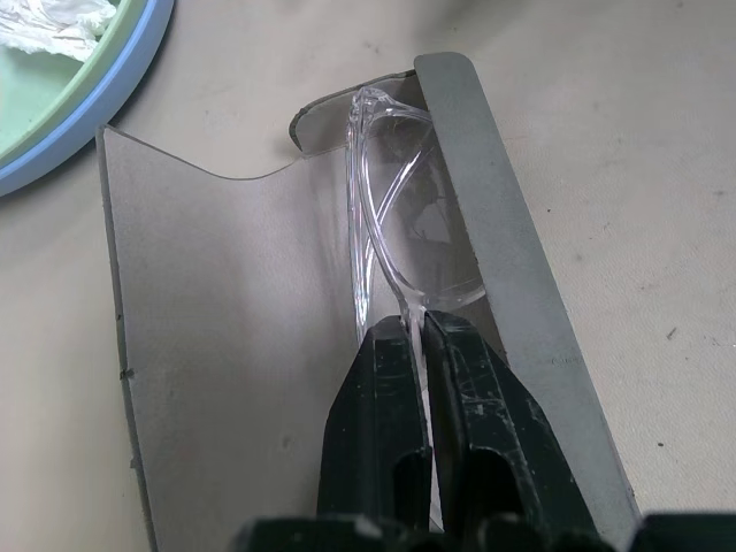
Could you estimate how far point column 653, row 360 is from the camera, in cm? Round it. I'd say 13 centimeters.
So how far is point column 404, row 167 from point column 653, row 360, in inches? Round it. Looks like 4 inches.
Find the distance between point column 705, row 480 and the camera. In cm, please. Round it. Estimated at 12 centimeters.
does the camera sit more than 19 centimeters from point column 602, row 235 no
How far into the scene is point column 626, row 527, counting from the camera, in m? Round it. 0.09 meters.
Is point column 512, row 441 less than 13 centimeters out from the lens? yes
